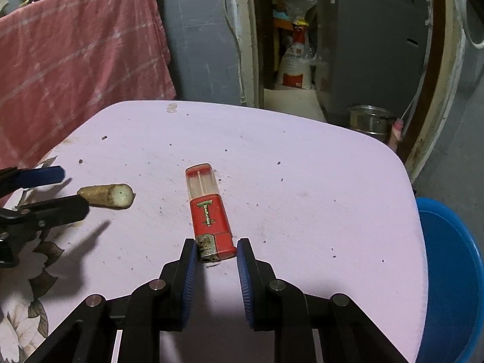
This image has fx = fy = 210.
1. Compared to 11 mm, is the red lighter near (212, 233) wider?
Yes
2. Based on this photo, what's the distance between the pink towel near (71, 54) and the red lighter near (212, 233)?
Around 392 mm
